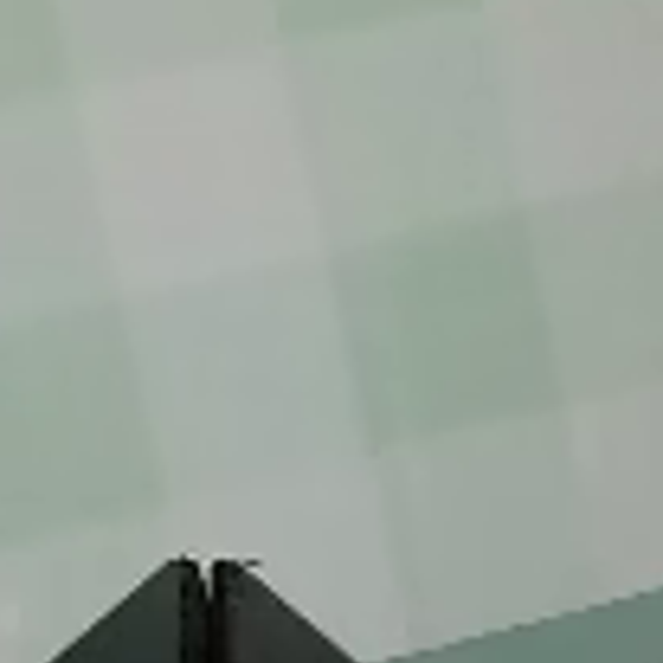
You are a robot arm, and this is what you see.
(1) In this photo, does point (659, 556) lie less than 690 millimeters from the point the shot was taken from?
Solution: Yes
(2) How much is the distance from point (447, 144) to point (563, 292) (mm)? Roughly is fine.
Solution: 36 millimeters
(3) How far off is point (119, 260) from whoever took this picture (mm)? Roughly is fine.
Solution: 287 millimeters
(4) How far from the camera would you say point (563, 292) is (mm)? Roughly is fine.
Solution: 301 millimeters
